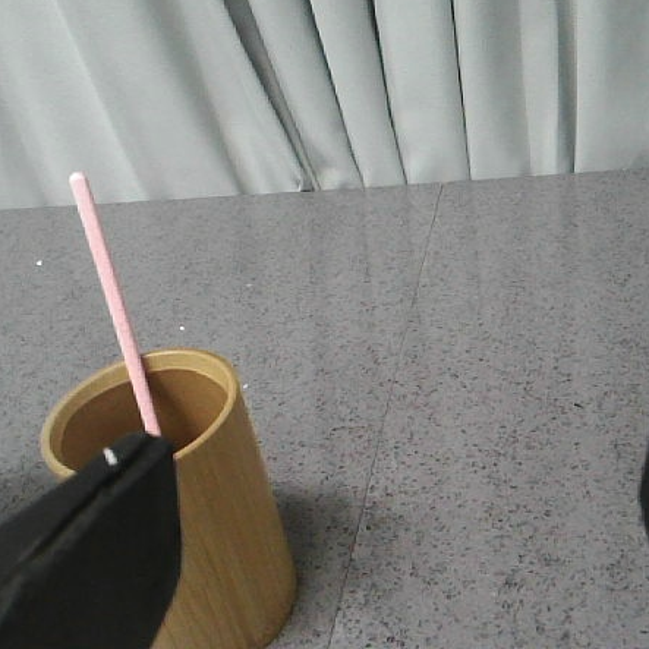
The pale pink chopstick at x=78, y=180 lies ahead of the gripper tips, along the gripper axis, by 17 cm.
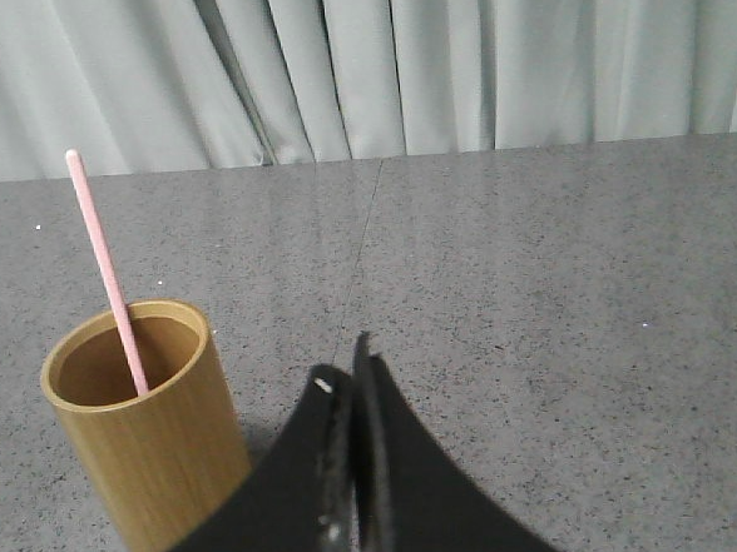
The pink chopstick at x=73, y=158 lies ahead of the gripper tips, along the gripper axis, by 18 cm.
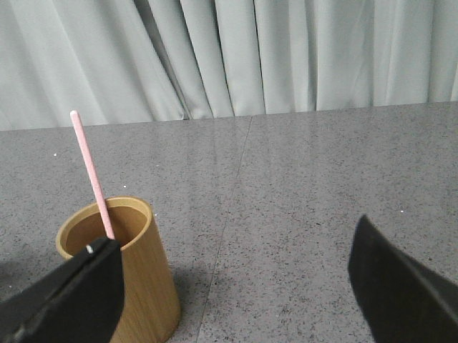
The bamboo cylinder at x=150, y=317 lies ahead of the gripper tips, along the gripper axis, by 15 cm.
